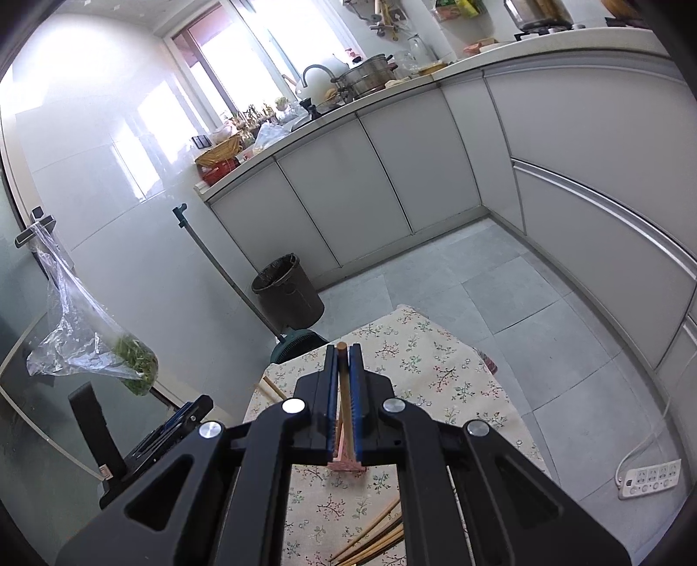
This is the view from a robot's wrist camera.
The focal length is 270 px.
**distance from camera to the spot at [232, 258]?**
1218 millimeters

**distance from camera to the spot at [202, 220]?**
1093 millimeters

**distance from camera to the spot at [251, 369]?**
1014 millimeters

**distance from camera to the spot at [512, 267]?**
929 millimeters

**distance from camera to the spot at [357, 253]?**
1360 millimeters

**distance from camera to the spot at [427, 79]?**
856 millimeters

